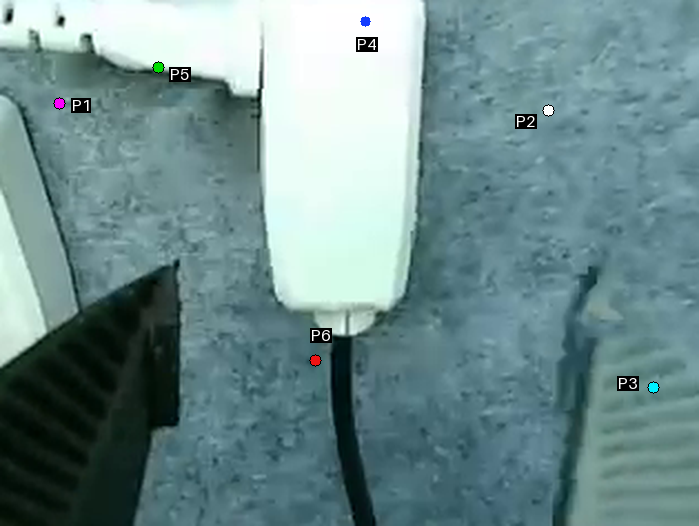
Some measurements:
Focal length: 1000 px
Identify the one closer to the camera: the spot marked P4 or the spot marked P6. the spot marked P4
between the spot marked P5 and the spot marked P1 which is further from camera the spot marked P1
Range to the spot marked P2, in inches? 6.4 inches
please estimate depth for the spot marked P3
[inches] 4.4 inches
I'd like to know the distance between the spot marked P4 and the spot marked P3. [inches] 2.2 inches
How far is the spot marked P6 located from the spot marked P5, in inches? 2.7 inches
